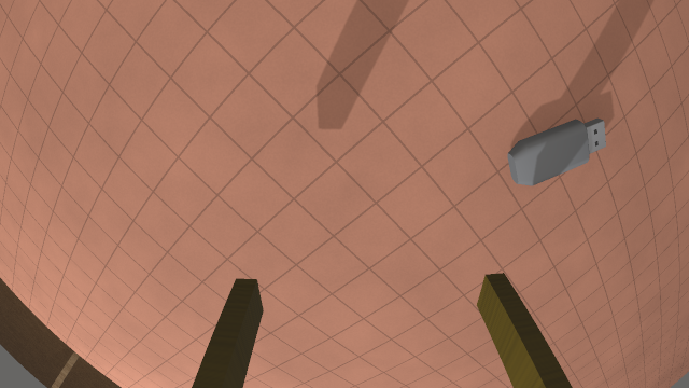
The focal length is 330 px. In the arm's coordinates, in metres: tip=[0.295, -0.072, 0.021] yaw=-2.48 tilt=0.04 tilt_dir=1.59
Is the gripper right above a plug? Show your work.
Plug: pixel (556, 151)
Going straight down, the gripper lands at: (369, 244)
Error right in the picture: about 0.069 m
Error up in the picture: about 0.046 m
Picture right, in the arm's axes = (cos(yaw), sin(yaw)) = (cos(-2.48), sin(-2.48)) = (-0.789, -0.614)
Picture up, in the arm's axes = (-sin(yaw), cos(yaw)) = (0.614, -0.789)
Move = error right * picture right + error up * picture up = 0.069 * (-0.789, -0.614) + 0.046 * (0.614, -0.789) = (-0.026, -0.079) m
Target = tip + move = (0.295, -0.072) + (-0.026, -0.079) = (0.269, -0.151) m
Distance to move = sqrt((-0.026)^2 + (-0.079)^2) = 0.083 m
Lined up (within 0.02 m)? 0.083 >= 0.02, so no
